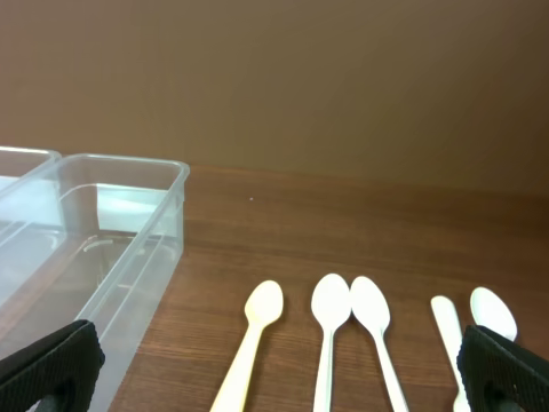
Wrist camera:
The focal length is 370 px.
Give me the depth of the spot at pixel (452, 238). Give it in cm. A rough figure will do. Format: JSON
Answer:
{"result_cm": 48}
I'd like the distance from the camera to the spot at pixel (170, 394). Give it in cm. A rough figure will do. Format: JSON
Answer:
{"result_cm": 27}
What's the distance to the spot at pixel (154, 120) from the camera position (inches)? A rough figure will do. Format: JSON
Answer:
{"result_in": 24}
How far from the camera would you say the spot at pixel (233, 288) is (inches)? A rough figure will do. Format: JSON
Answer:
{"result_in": 14}
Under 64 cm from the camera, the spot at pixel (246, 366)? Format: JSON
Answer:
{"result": true}
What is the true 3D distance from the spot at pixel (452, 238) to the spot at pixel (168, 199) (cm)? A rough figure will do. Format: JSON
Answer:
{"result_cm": 36}
